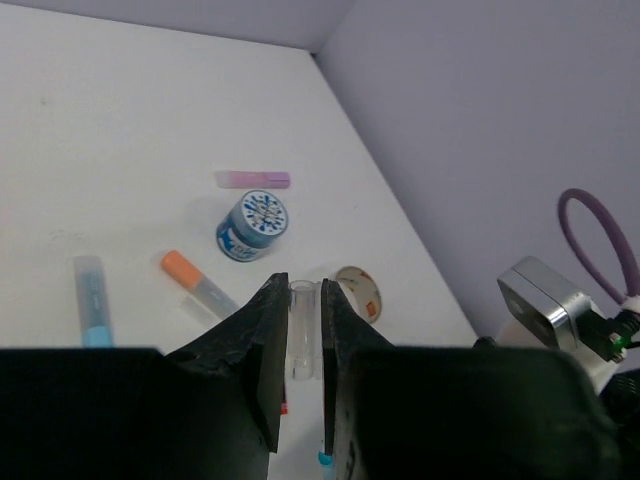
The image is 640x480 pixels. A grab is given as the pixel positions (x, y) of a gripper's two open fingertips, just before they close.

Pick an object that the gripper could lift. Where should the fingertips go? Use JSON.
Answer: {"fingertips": [[333, 295], [336, 260]]}

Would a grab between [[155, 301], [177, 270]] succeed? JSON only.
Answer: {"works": false, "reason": "finger_hits_object"}

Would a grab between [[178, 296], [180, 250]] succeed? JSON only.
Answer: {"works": true}

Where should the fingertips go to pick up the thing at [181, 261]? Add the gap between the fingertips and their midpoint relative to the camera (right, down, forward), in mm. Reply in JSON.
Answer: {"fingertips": [[184, 300], [208, 271]], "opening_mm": 47, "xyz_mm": [-138, 47, 438]}

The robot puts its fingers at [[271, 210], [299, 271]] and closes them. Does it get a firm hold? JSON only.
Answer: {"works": false, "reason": "slips"}

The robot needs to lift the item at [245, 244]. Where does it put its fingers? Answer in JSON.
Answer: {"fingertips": [[226, 201], [278, 249]]}

